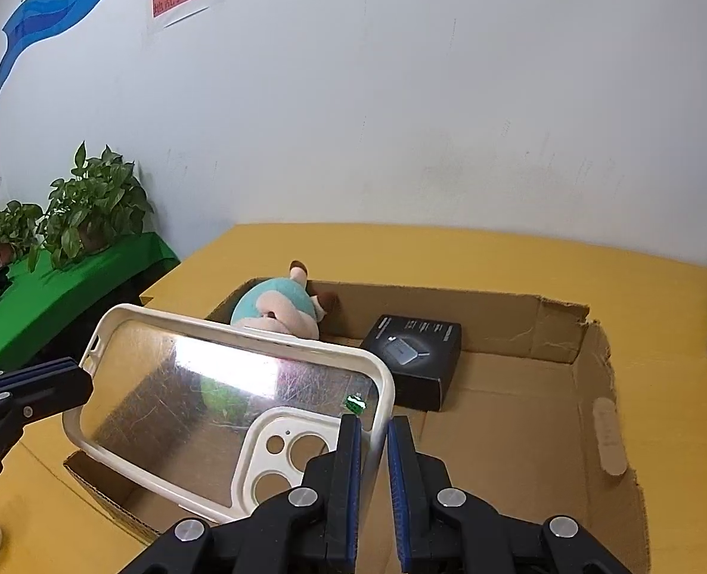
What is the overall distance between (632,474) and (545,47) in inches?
30.36

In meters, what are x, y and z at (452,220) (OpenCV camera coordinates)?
(0.229, -0.160, 0.831)

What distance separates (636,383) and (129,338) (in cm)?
52.0

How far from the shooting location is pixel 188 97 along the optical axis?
857 millimetres

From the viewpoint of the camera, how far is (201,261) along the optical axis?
0.810 m

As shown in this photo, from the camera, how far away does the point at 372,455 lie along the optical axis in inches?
4.42

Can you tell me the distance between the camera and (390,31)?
65.2 centimetres

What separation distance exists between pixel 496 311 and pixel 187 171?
0.954 m

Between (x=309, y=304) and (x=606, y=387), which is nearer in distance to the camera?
(x=606, y=387)

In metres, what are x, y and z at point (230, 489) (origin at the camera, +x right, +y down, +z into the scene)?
(-0.048, 0.075, 0.117)

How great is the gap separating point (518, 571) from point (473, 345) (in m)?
0.396

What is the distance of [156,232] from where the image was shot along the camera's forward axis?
1.136 m

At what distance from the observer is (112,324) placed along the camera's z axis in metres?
0.160

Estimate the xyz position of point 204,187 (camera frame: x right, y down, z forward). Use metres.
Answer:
(-0.436, -0.301, 0.991)

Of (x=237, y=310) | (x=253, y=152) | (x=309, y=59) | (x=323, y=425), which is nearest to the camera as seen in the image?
(x=323, y=425)

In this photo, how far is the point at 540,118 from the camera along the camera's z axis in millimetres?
647

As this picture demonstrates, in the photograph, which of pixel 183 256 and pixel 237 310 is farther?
pixel 183 256

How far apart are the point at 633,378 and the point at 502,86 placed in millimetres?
611

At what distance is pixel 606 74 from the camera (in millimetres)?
538

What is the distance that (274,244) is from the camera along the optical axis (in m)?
0.841

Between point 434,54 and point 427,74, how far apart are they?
0.164 feet

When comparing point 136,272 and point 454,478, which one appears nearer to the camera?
point 454,478

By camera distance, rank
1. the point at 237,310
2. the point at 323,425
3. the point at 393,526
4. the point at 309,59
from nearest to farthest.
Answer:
the point at 323,425 → the point at 393,526 → the point at 237,310 → the point at 309,59
